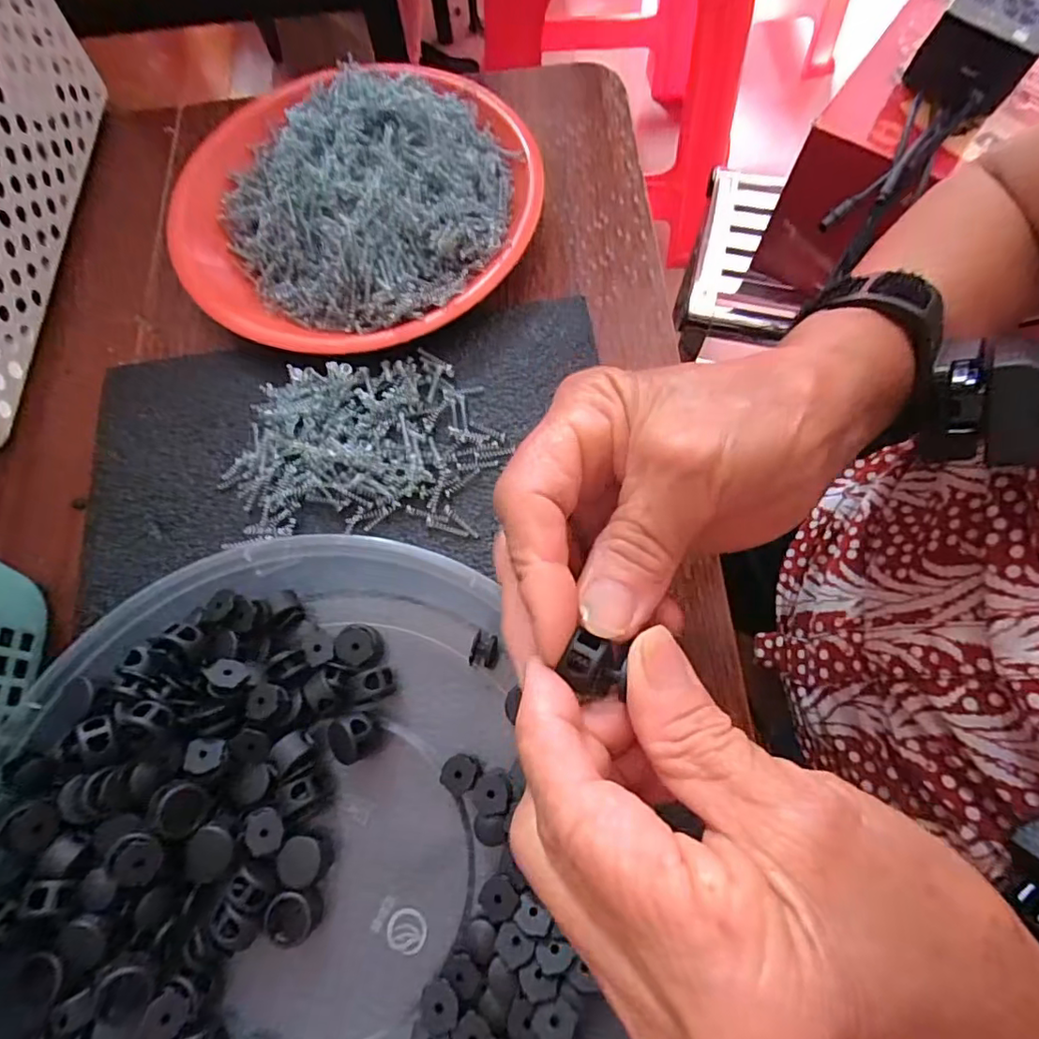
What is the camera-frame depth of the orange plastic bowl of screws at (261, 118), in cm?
30.1
